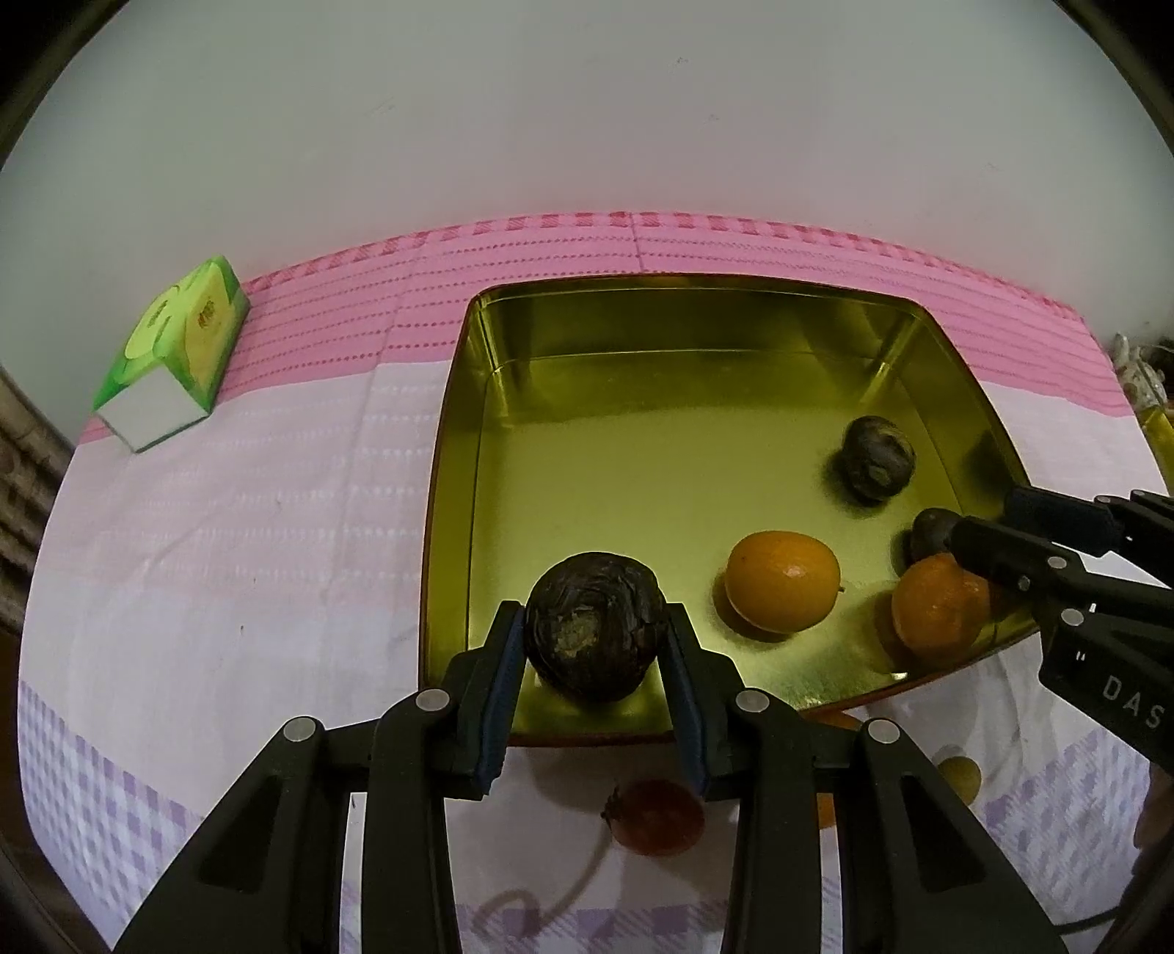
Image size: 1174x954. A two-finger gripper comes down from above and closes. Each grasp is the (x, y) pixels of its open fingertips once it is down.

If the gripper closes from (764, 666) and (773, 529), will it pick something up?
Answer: Yes

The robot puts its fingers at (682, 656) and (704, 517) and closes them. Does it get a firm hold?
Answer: No

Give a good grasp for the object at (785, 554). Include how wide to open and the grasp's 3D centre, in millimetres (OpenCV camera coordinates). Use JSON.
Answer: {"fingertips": [[765, 693], [769, 506]], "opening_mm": 72, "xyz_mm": [66, 37, 150]}

